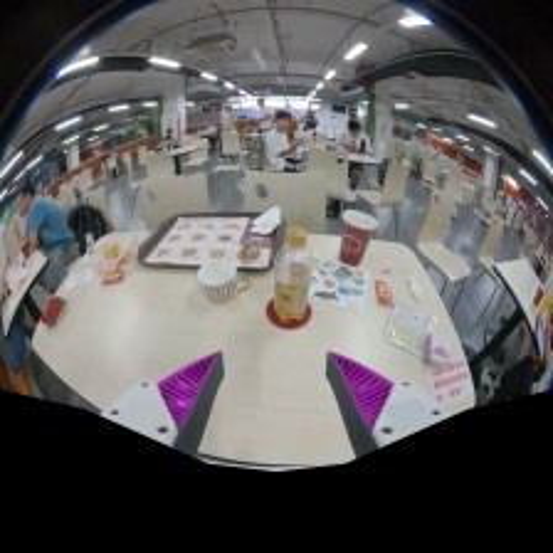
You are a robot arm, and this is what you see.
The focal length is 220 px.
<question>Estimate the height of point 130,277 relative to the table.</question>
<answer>0.00 meters</answer>
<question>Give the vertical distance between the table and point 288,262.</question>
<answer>0.14 meters</answer>
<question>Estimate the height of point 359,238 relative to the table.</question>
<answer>0.09 meters</answer>
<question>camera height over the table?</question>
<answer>0.34 meters</answer>
